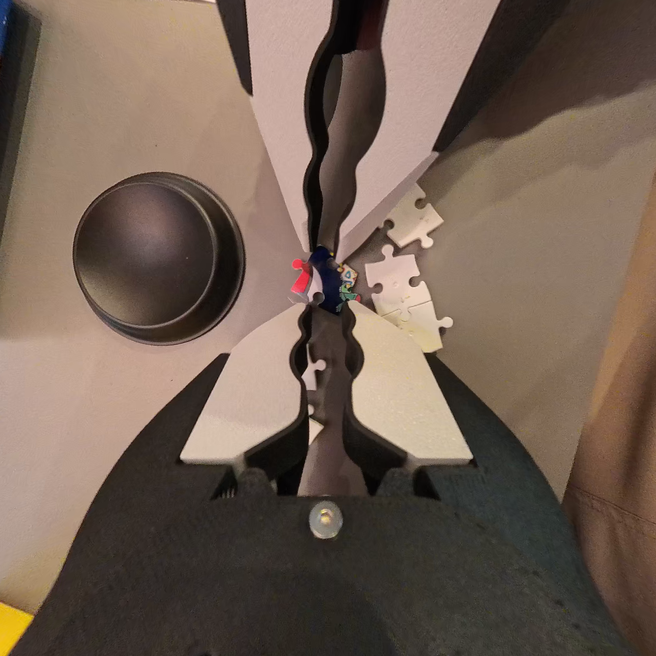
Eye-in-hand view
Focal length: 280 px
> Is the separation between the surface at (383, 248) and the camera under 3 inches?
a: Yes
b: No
b
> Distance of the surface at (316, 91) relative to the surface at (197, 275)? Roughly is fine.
4 inches
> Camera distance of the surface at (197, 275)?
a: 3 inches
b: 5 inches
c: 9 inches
b
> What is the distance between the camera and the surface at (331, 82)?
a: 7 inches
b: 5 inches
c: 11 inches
b
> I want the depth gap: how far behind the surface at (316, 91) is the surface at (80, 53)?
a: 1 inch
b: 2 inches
b
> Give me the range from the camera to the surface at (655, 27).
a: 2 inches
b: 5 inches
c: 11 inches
b
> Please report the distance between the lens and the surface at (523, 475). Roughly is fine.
2 inches
